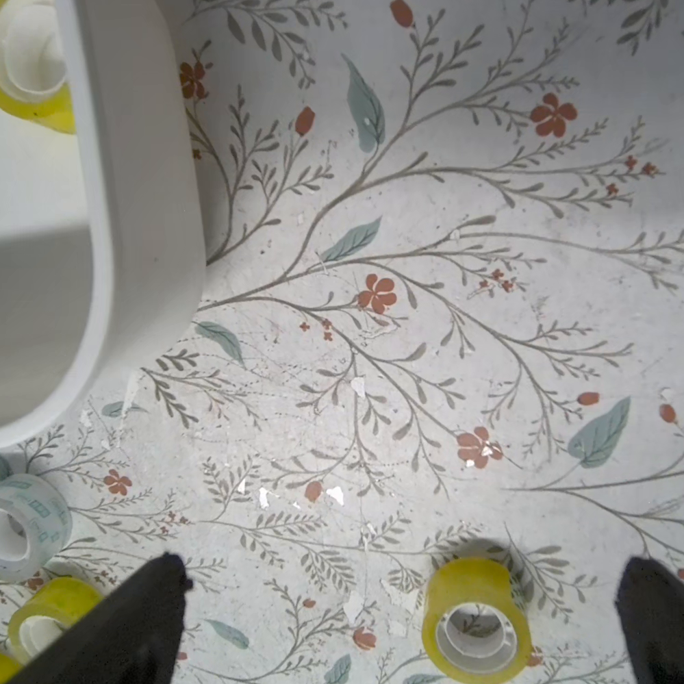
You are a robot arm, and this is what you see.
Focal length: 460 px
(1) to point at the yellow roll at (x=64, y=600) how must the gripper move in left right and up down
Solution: 7.2 inches left / 5.7 inches down
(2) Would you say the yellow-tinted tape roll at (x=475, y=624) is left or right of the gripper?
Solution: right
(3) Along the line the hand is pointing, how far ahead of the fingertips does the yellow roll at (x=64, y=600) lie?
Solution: 3.6 inches
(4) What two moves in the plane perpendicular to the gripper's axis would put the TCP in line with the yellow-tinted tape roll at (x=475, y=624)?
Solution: 1.2 inches right / 5.3 inches down
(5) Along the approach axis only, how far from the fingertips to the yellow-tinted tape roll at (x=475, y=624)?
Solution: 3.0 inches
